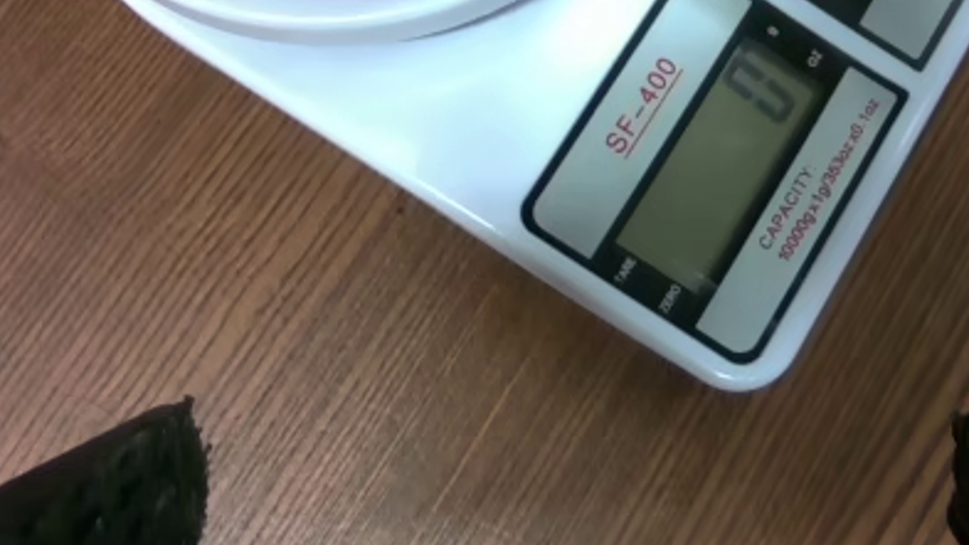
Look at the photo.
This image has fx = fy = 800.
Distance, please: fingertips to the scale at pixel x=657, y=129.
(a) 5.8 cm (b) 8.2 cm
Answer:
b
